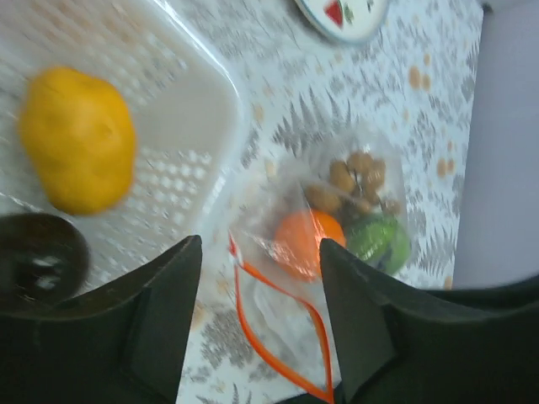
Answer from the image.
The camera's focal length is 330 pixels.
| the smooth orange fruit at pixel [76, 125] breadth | 6cm |
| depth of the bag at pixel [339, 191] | 35cm |
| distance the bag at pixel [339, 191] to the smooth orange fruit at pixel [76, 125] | 25cm |
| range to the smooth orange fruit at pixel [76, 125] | 18cm |
